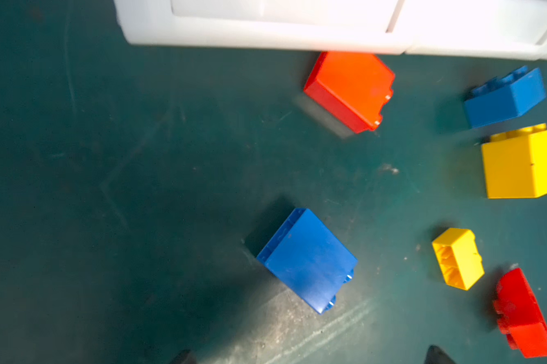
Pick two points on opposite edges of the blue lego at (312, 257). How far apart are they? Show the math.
Actual span ≈ 3.0 cm
Endpoints: (288, 286), (333, 235)
Span in the image = sqrt((333 - 288)^2 + (286 - 235)^2) = 68 px
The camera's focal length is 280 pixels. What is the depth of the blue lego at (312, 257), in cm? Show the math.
Depth = focal length * actual span / span in the image = 280 * 3.0 / 68 = 12.4 cm
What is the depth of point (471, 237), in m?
0.173
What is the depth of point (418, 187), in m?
0.174
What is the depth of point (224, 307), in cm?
12.8
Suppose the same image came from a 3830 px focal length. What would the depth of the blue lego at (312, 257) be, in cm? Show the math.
Depth = focal length * actual span / span in the image = 3830 * 3.0 / 68 = 169.0 cm
